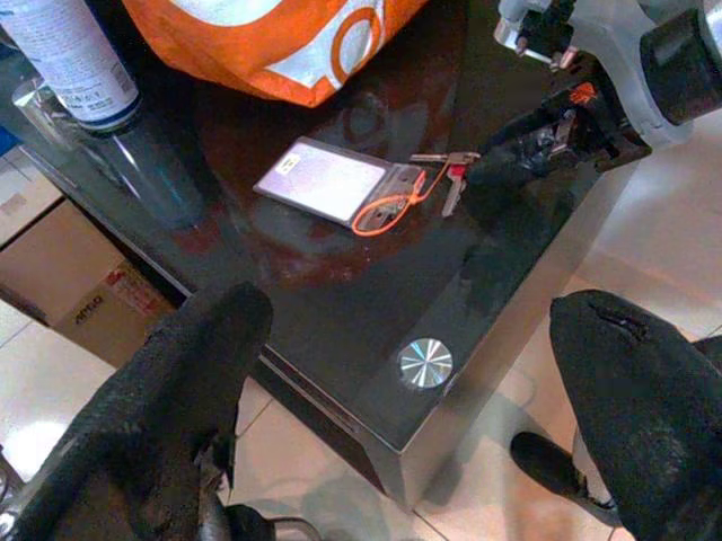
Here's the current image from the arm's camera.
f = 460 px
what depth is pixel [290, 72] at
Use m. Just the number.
0.354
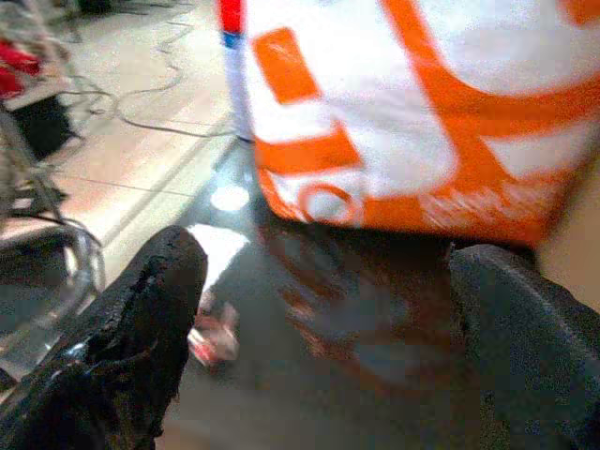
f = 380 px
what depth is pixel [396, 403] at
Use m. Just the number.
0.260
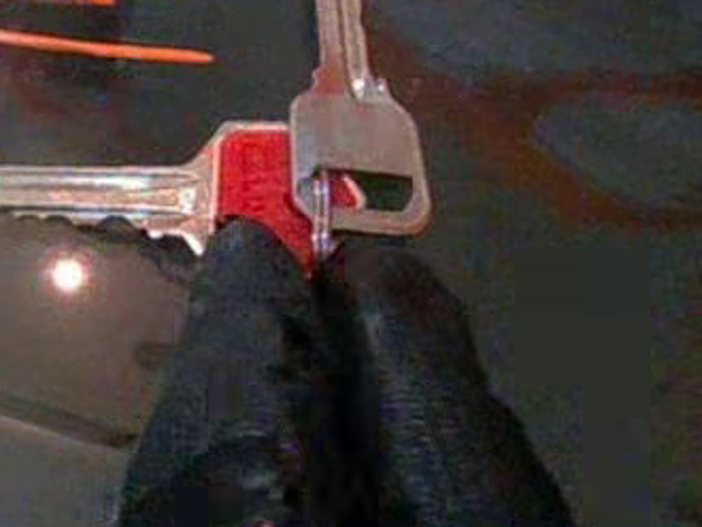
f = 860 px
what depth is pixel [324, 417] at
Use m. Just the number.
0.068
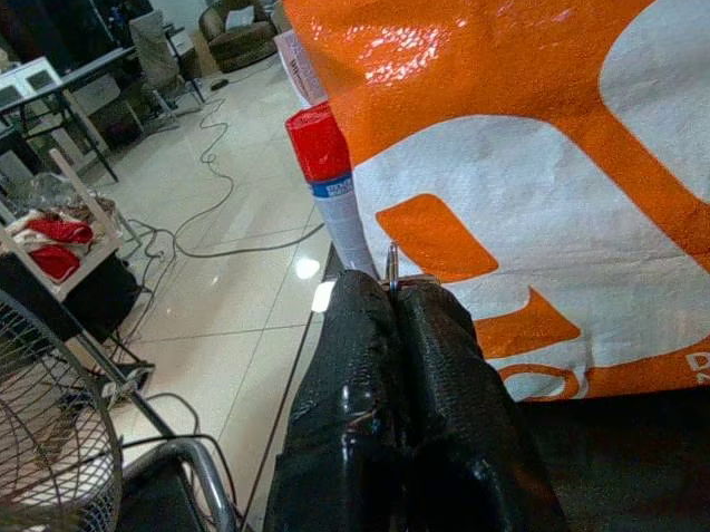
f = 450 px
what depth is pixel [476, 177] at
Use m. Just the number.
0.227
